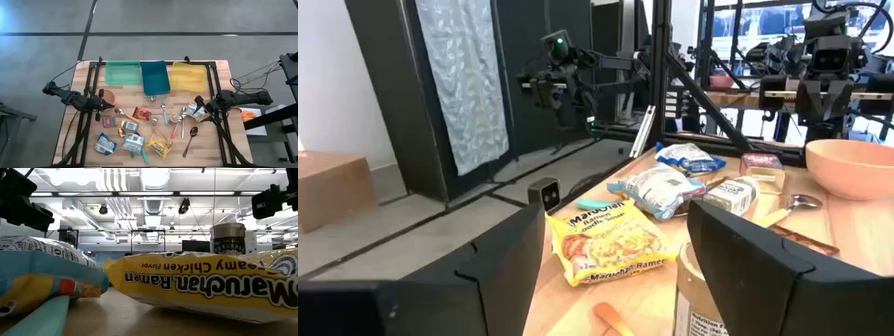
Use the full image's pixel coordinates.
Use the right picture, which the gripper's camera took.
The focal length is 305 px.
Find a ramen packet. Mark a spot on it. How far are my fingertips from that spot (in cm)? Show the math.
Where the fingertips would meet: pixel (624, 218), depth ≈ 10.9 cm
Ramen packet: pixel (614, 243), depth ≈ 34.3 cm
Forward = object depth − fingertip depth = 34.3 − 10.9 = 23.4 cm
Right of the fingertips ≈ 1.2 cm
Down from the fingertips ≈ 7.0 cm
Straight-line distance = √(forward² + right² + down²) = √(23.4² + 1.2² + 7.0²) = 24.5 cm
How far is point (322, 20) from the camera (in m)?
2.208
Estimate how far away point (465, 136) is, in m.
2.538
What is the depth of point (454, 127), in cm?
242.6
